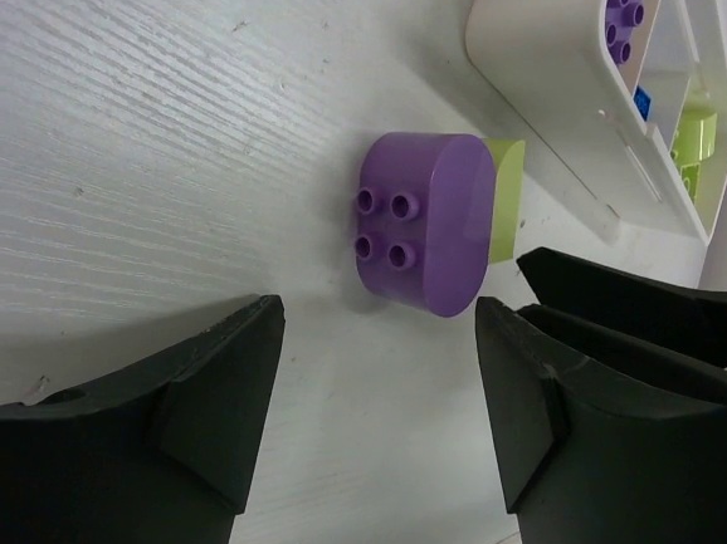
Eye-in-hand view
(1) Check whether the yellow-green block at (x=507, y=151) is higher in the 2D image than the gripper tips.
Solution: yes
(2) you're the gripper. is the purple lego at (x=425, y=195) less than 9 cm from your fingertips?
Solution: yes
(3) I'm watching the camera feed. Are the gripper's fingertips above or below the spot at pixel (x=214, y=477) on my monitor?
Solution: above
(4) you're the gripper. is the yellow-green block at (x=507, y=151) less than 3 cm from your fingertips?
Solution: no
